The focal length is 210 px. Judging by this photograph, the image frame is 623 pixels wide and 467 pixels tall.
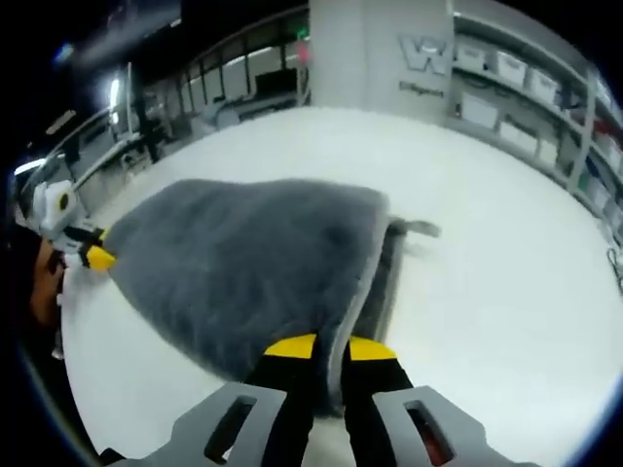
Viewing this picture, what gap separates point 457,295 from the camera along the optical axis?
14.8 cm

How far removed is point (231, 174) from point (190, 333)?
0.953 feet

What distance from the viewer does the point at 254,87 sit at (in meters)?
3.16

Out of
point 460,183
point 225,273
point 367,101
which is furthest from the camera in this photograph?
point 367,101

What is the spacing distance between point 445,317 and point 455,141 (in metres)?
0.64

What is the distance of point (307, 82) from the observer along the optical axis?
82.32 inches

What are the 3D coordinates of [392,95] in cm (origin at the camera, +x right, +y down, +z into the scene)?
(84.4, -178.3, 193.0)

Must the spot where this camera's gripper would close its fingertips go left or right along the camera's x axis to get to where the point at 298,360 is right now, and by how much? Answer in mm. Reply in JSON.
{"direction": "left", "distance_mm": 22}

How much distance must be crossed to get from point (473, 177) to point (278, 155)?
1.293ft

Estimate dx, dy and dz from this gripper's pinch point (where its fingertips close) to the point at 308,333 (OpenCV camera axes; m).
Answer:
(-0.019, -0.006, -0.023)

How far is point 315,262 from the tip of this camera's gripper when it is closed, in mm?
46

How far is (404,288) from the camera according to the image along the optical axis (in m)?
0.16

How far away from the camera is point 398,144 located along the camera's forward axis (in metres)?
0.42

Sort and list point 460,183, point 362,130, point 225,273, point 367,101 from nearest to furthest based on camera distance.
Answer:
point 225,273 → point 460,183 → point 362,130 → point 367,101

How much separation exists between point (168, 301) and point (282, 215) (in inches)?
4.55

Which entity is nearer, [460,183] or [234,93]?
[460,183]

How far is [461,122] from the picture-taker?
1338 millimetres

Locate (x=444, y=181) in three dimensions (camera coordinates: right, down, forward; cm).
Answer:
(20.4, -10.4, 29.4)

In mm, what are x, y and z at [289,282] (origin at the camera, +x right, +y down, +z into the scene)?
(-21, 25, 127)

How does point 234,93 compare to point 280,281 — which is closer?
point 280,281

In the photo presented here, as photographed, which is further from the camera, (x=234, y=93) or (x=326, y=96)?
(x=234, y=93)

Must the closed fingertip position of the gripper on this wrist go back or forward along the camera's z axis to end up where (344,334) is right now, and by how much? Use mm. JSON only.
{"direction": "back", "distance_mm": 33}

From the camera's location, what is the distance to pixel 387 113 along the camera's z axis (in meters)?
2.12

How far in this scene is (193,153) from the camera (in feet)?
1.54

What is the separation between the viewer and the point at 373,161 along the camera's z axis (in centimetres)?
33.9

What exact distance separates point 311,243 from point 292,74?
3583mm

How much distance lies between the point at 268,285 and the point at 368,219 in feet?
0.27
